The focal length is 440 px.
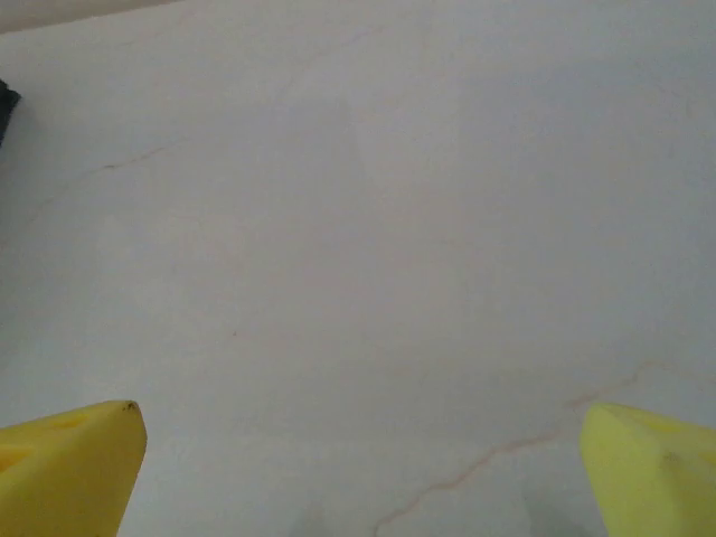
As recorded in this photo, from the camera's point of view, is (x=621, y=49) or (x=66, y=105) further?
(x=66, y=105)

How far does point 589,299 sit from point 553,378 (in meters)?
0.04

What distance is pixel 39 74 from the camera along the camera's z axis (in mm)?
364

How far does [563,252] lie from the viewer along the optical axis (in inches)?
6.86

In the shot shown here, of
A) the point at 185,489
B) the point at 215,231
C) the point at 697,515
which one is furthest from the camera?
the point at 215,231

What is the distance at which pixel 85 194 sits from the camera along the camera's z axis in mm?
256

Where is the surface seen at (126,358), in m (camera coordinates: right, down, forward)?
(-0.097, 0.038, 0.185)

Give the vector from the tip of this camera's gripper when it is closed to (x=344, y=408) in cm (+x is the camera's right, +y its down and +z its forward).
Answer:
(-0.6, 1.6, 6.1)

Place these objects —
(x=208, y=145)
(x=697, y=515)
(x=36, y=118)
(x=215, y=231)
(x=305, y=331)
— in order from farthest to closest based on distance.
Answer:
(x=36, y=118)
(x=208, y=145)
(x=215, y=231)
(x=305, y=331)
(x=697, y=515)

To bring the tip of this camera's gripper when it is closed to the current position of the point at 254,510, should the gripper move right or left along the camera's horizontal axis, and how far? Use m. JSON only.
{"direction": "left", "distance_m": 0.034}

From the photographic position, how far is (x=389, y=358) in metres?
0.16

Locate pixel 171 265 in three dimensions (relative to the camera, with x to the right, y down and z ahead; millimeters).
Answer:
(-89, -1, 211)

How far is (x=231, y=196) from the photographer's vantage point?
231 millimetres

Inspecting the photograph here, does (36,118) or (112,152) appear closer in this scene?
(112,152)

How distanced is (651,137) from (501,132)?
0.217 ft

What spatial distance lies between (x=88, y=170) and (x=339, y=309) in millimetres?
199

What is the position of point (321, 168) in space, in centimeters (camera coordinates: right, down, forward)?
(-1.8, -5.2, 23.0)

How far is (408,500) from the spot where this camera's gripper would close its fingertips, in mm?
57

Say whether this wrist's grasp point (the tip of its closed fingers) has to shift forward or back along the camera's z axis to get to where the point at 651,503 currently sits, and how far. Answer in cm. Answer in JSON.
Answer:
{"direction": "back", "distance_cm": 2.1}

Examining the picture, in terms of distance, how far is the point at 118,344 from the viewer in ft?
0.62

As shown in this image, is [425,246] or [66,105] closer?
[425,246]

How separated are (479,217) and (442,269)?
0.03m

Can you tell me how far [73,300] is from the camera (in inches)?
8.27

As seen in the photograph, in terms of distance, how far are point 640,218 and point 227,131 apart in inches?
8.73

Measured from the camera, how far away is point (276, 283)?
19.2 cm

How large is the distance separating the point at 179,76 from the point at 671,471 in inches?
13.75

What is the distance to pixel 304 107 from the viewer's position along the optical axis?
264 millimetres
